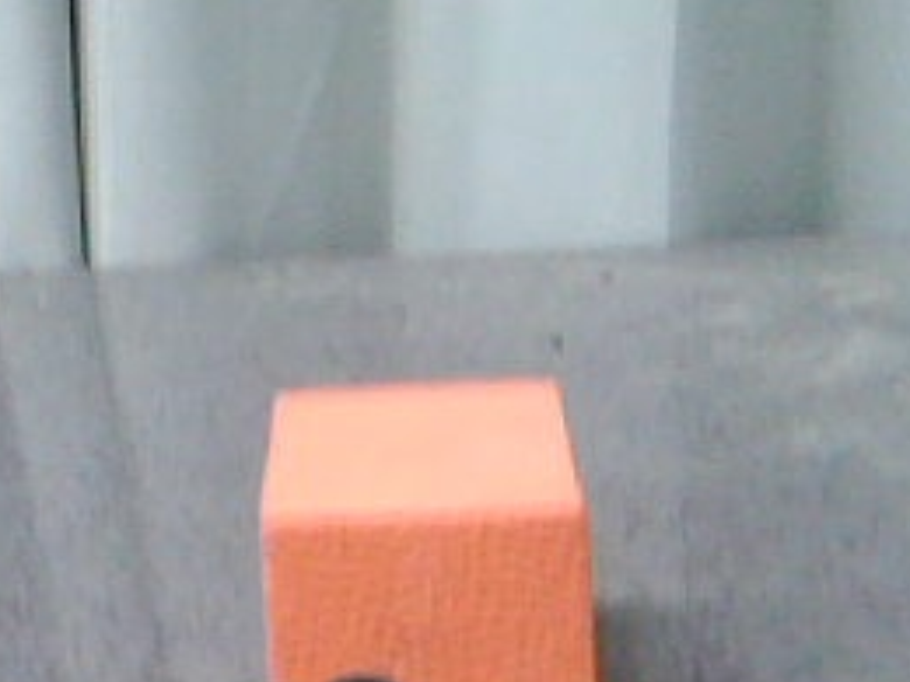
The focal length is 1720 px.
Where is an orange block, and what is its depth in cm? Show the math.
Position in the image: (425, 501)
Edge pixels: (271, 604), (589, 586)
Span in pixels = sqrt((589 - 271)^2 + (604 - 586)^2) = 319 px
True span ≈ 5.7 cm
Distance = focal length * true span / span in pixels = 1720 * 5.7 / 319 = 30.7 cm
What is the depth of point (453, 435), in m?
0.335
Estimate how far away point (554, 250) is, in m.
0.667
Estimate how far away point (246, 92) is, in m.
0.667
